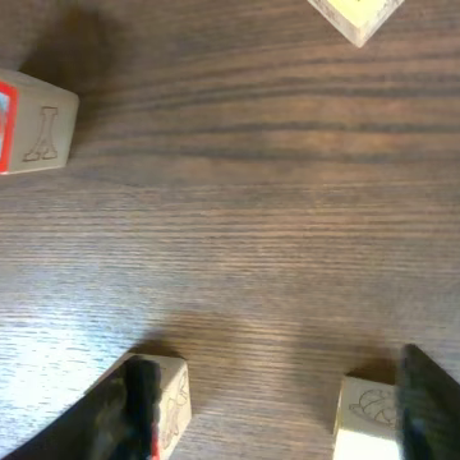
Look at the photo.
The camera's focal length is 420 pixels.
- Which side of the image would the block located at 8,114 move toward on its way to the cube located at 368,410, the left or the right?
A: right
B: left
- A: right
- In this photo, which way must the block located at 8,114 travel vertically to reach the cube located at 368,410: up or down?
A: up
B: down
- B: down
